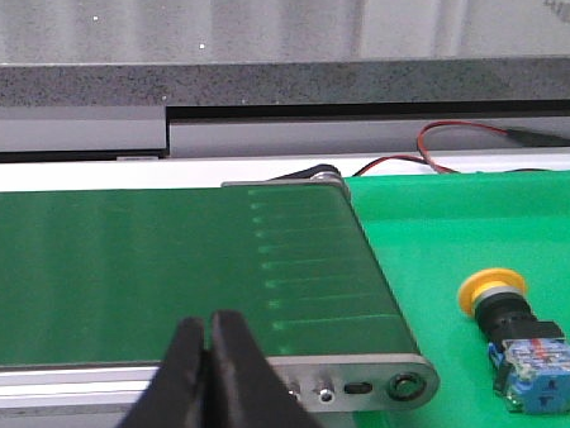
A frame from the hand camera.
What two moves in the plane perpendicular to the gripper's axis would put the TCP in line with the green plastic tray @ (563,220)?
Right 26.3 cm and down 11.3 cm.
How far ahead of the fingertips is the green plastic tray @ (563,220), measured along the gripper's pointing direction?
33.7 cm.
